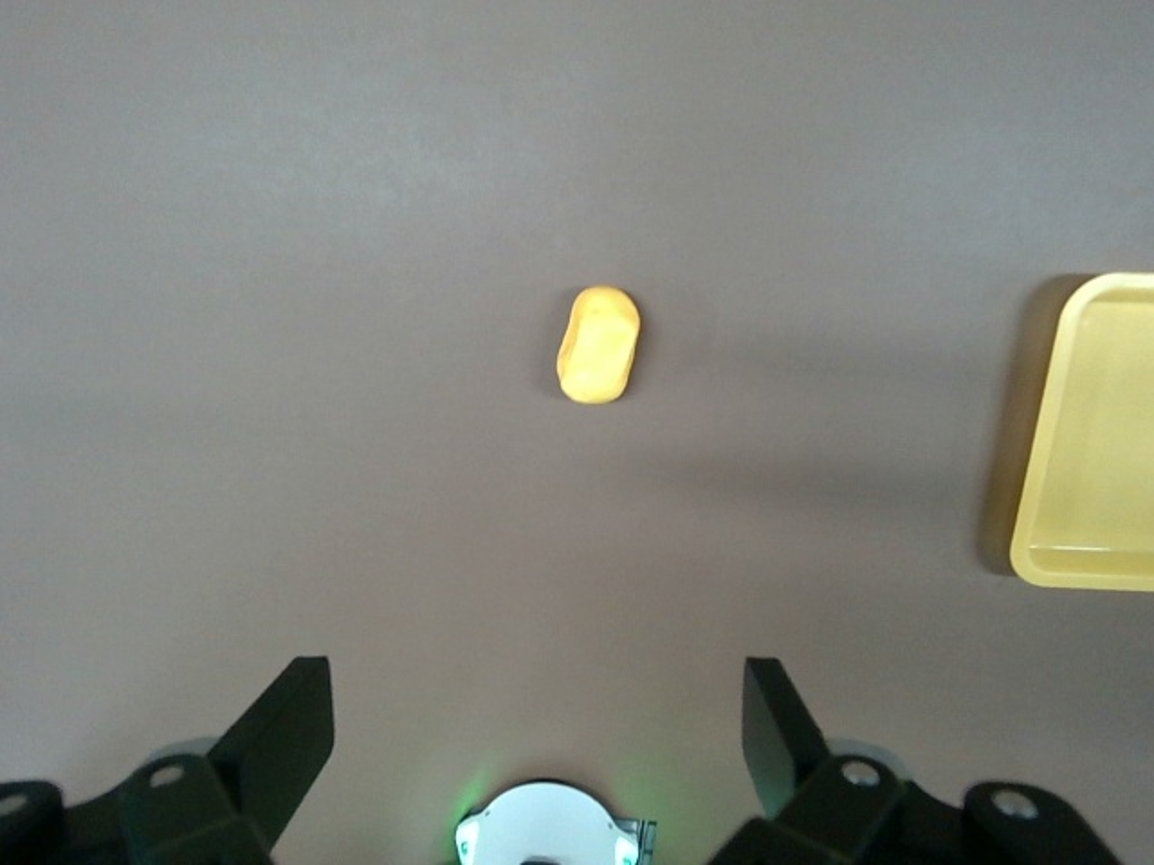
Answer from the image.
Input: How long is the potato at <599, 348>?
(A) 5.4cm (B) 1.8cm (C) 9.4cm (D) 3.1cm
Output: C
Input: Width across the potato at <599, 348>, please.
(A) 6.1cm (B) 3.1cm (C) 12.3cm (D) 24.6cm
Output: A
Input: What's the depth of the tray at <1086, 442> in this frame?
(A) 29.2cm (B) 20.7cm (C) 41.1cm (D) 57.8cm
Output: D
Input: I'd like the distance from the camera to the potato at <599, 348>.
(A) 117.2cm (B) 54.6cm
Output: B
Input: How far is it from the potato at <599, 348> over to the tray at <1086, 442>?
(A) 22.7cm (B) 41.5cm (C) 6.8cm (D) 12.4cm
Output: B
